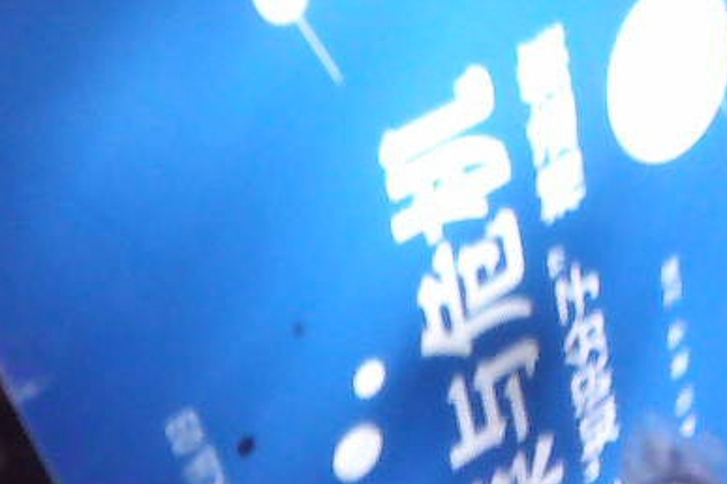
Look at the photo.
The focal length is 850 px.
Q: Is the cover at 340,98 on the gripper's line, within 20 millimetres?
A: No.
Q: Would a 7.7 millimetres advance of the TCP along its approach vector fall short of the cover at 340,98?
A: Yes.
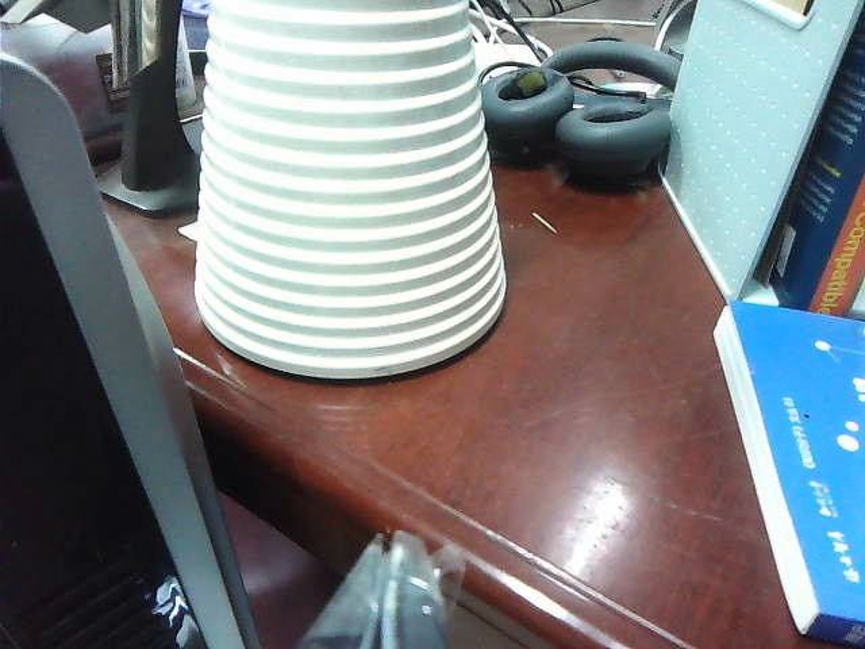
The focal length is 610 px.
Q: Would a 60 millimetres advance of the TCP along its approach vector fall short of the book at 811,461?
A: Yes.
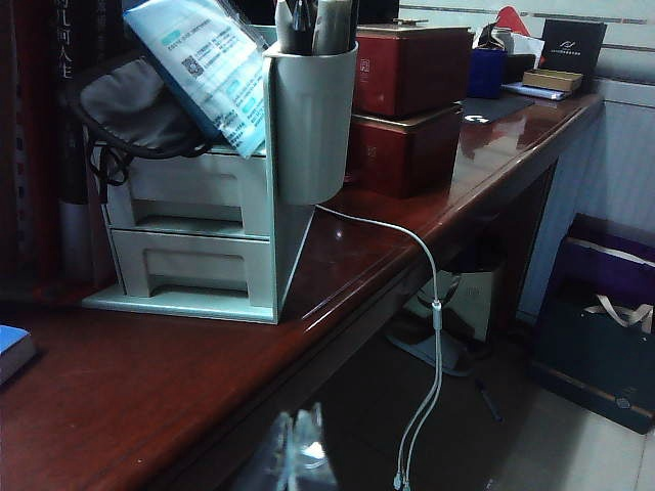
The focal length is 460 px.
Q: Would a 60 millimetres advance of the TCP along its approach vector fall short of the book at 12,349?
A: Yes.
